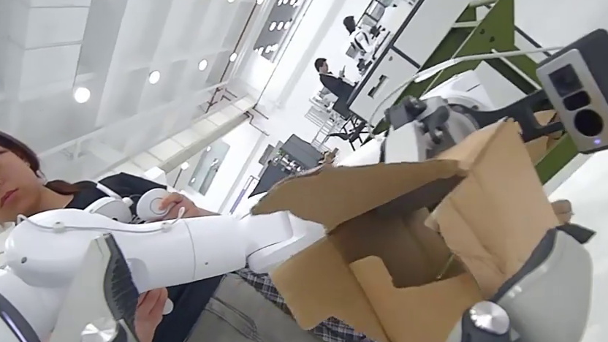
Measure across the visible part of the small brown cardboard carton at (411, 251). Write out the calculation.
Physical size ~ 14.2 cm
Opposite edges: (278, 288), (553, 212)
Size in pixels = sqrt((553 - 278)**2 + (288 - 212)**2) = 285 px
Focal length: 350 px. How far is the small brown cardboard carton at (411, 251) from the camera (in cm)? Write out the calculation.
Distance = focal length * physical size / size in pixels = 350 * 14.2 / 285 = 17.4 cm
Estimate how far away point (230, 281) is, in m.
0.70
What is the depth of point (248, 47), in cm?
602.3
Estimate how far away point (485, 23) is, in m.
0.67
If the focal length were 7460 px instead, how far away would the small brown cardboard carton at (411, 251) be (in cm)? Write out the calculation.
Distance = focal length * physical size / size in pixels = 7460 * 14.2 / 285 = 371.7 cm
